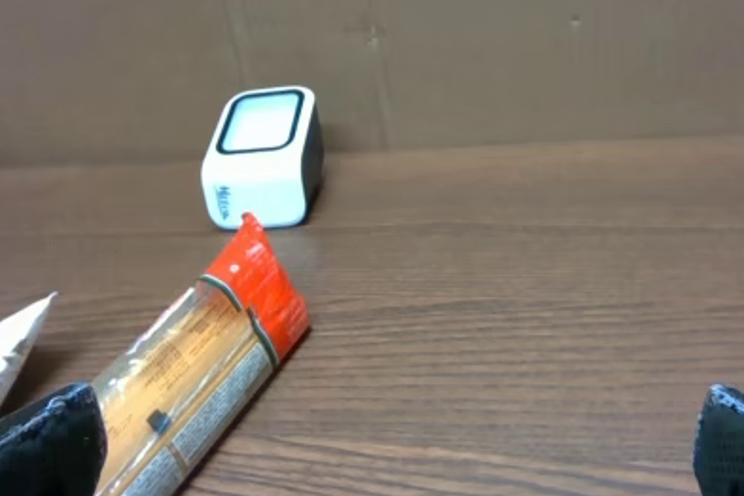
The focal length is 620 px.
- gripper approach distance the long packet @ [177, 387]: 0.16 m
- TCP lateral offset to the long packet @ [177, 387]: left by 0.11 m
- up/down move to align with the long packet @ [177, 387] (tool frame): down by 0.14 m
